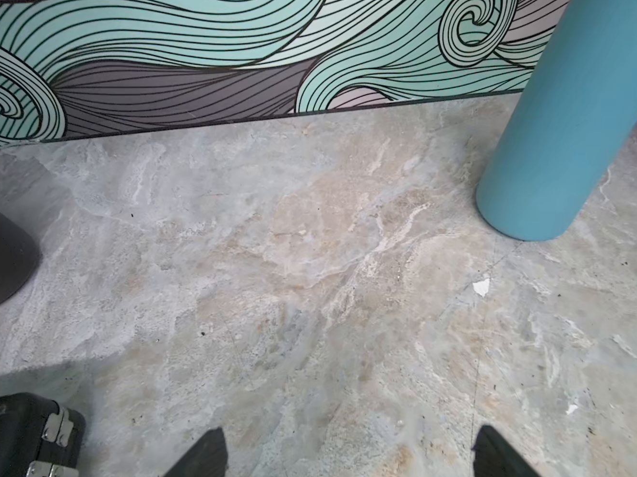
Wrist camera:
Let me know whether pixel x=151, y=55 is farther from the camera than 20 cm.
Yep.
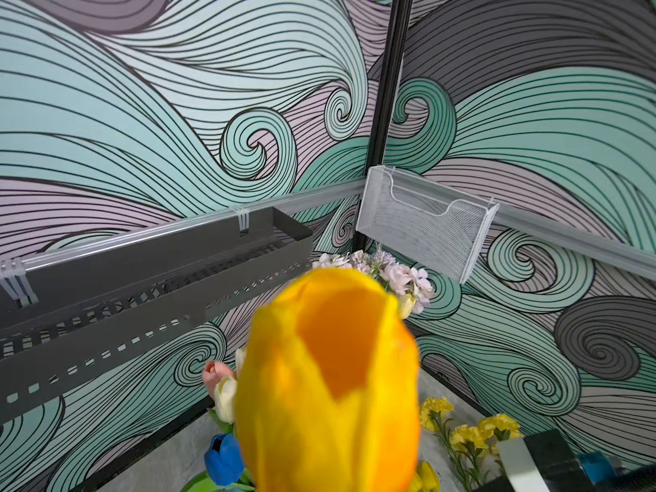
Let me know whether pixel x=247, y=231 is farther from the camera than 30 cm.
Yep.
